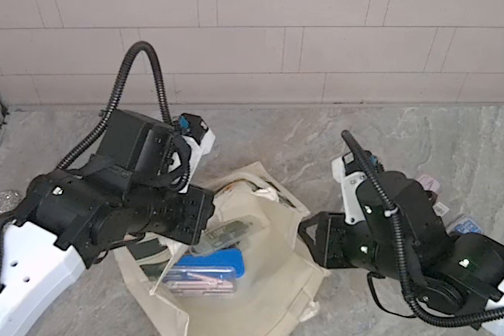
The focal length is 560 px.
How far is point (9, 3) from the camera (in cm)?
104.8
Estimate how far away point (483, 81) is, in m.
1.20
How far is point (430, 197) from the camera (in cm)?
55.0
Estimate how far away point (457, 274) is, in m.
0.53
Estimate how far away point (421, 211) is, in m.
0.55
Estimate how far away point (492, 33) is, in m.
1.11
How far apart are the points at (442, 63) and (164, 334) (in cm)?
79.7
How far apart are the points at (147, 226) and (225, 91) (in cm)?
67.6
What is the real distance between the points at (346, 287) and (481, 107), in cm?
54.1
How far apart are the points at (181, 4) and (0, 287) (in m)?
0.73
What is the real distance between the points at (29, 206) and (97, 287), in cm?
49.0
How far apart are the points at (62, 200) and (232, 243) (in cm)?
49.1
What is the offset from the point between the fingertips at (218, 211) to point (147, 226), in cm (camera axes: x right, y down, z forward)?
-7.0, 0.2, -13.6
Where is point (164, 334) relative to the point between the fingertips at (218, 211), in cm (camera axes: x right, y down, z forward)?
-7.5, 17.2, 3.5
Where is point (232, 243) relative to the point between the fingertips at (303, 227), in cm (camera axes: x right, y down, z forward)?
-10.0, 5.2, 18.7
